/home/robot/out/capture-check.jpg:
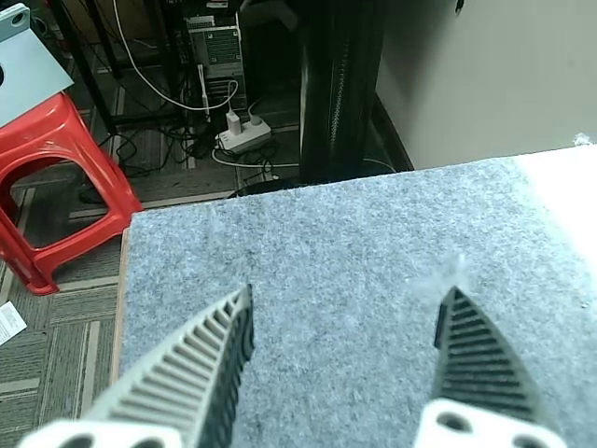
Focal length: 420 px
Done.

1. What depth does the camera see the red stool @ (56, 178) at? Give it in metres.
1.41
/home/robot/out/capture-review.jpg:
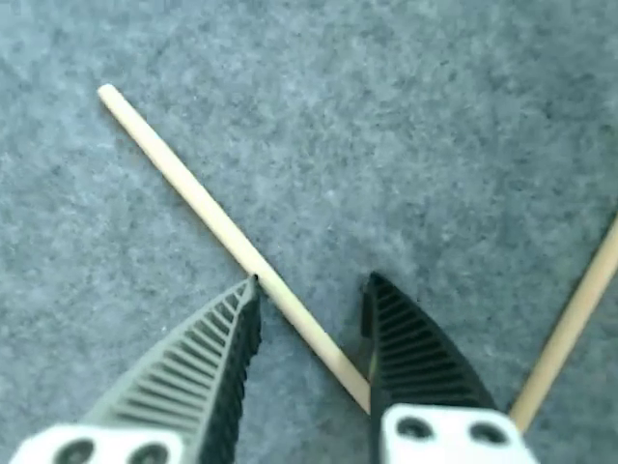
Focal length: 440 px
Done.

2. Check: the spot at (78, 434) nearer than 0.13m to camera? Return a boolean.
True
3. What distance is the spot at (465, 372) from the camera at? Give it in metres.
0.09
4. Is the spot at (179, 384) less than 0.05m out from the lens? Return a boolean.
False
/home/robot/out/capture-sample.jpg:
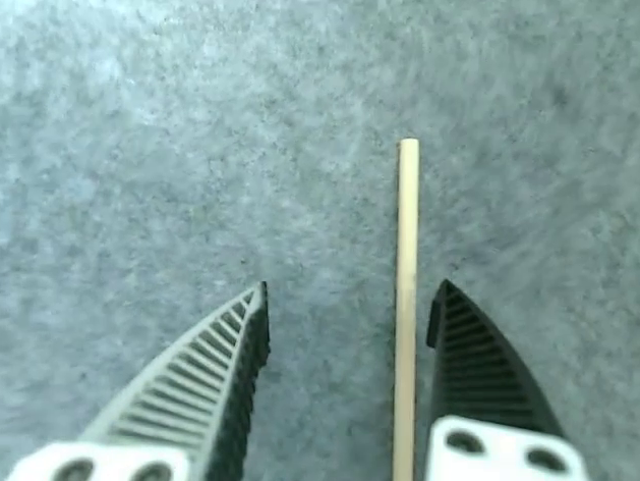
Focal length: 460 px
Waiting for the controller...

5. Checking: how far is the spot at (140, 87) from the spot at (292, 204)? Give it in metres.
0.05
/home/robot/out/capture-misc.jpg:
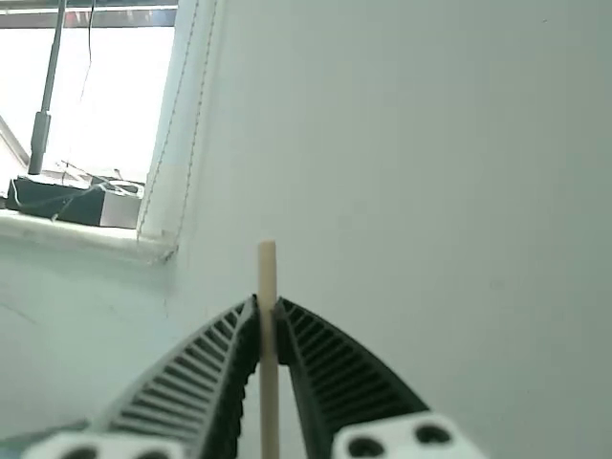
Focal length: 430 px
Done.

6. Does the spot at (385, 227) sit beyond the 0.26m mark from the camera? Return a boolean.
True
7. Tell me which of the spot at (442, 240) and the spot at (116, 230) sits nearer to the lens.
spot at (442, 240)
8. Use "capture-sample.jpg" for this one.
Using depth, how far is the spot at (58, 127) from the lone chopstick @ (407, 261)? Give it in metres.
0.11
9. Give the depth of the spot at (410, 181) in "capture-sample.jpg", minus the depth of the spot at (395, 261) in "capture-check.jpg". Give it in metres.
-0.18
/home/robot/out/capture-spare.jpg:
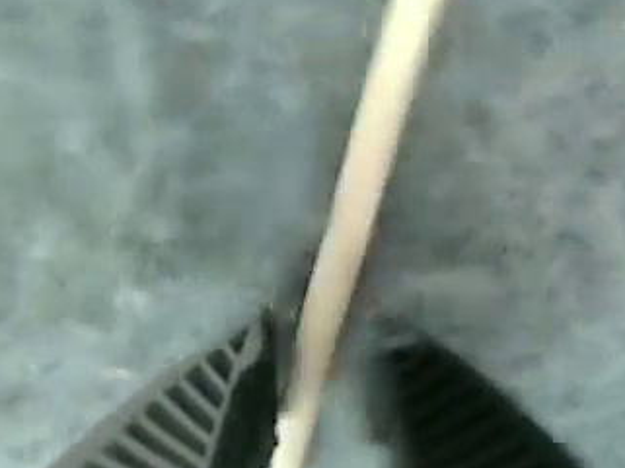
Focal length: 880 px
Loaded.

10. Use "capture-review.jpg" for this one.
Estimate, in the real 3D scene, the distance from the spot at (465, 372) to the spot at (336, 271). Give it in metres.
0.06
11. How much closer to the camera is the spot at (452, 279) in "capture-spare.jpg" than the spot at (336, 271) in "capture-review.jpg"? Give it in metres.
0.03
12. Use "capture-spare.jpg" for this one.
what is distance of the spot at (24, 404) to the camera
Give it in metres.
0.12
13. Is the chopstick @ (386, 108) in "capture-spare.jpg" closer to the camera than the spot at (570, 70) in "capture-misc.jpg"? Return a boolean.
True
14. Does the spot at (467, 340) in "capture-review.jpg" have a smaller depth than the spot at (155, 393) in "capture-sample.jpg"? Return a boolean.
False
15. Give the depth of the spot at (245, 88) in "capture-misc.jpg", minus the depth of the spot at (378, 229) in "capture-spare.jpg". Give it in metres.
0.34
